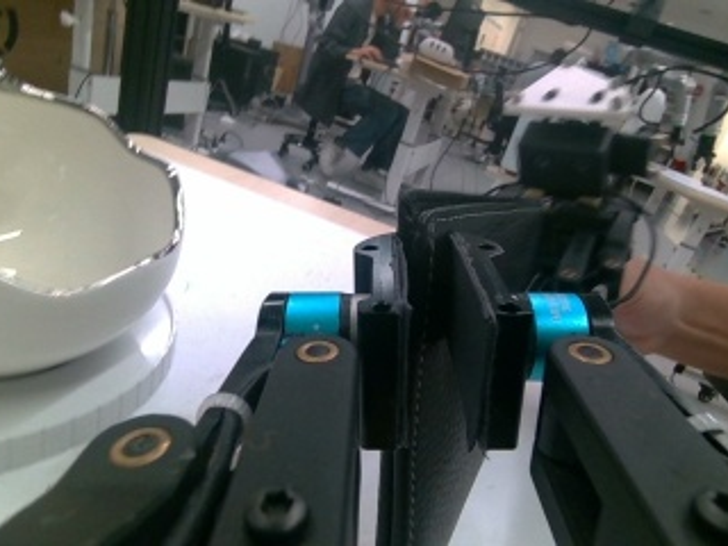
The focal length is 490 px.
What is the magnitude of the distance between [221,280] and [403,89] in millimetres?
2452

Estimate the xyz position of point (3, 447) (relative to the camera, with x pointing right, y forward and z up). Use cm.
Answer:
(-12.5, 17.3, -6.0)

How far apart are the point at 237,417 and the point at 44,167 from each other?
8.81 inches

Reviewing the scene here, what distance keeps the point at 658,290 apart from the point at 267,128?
3.63 m

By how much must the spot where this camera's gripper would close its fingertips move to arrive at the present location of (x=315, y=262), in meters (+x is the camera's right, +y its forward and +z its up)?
(-0.054, 0.299, 0.015)

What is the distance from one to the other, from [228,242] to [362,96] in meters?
2.51

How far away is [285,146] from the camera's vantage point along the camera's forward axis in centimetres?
326.2

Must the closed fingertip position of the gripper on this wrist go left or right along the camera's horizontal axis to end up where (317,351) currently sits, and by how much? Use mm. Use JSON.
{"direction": "left", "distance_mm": 21}

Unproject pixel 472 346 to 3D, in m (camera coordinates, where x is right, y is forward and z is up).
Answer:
(0.019, 0.088, -0.013)

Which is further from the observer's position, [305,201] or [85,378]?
[305,201]

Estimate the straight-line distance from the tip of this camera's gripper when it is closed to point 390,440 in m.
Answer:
0.04

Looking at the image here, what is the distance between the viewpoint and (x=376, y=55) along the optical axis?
2648mm

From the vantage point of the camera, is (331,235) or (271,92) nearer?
(331,235)

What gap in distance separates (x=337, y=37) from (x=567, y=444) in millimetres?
3010

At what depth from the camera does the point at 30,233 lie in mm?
233

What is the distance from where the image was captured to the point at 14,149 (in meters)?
0.22

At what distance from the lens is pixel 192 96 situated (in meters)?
2.38

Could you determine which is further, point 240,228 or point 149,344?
point 240,228

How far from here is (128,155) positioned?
9.53 inches

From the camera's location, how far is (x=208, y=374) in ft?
0.83

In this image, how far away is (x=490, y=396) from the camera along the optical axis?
0.08m

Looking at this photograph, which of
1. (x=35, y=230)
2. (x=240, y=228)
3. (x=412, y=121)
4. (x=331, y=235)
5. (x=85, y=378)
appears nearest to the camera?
(x=85, y=378)

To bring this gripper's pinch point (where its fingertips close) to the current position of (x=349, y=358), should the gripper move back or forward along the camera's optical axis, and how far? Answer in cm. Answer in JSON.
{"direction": "back", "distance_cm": 4.1}

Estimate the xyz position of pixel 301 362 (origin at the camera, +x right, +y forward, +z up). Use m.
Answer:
(-0.009, 0.070, -0.013)

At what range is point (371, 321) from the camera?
0.08 metres

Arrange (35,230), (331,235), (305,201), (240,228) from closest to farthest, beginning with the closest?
1. (35,230)
2. (240,228)
3. (331,235)
4. (305,201)

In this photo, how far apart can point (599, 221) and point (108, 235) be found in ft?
0.77
